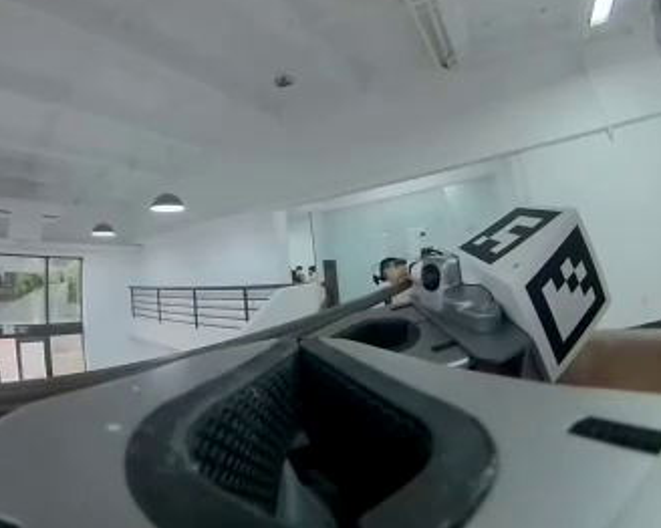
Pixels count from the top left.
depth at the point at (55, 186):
3.94 m
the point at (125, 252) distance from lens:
5.47 m
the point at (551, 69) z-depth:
2.63 m
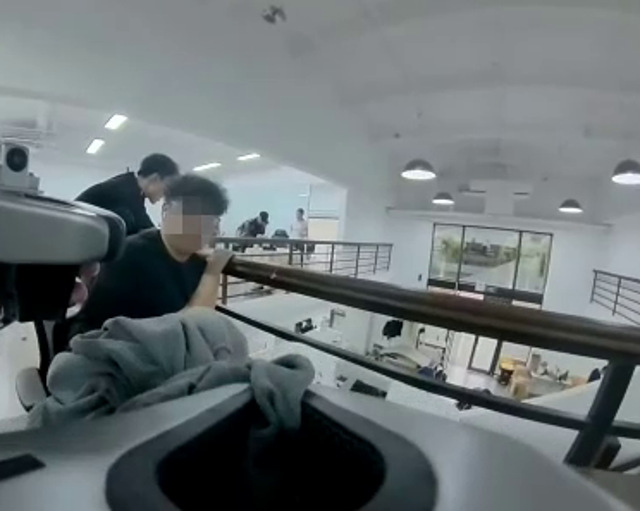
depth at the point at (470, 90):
3.08 m
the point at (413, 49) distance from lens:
2.63 m
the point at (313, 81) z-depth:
3.38 m
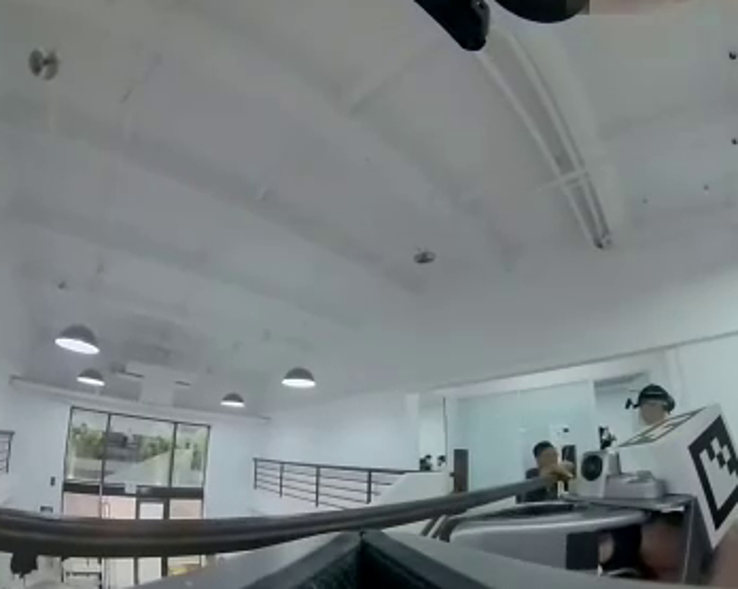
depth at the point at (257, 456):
5.63 m
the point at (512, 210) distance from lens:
3.22 m
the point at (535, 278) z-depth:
3.66 m
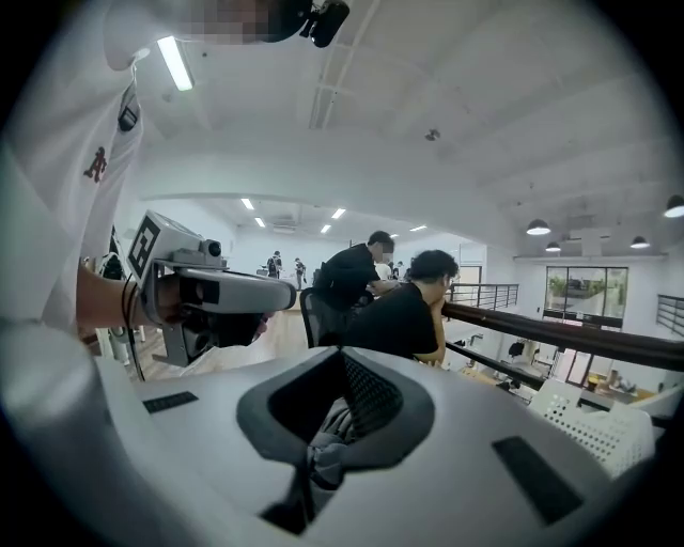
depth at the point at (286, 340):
2.30 m
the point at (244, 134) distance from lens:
1.77 m
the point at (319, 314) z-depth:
0.98 m
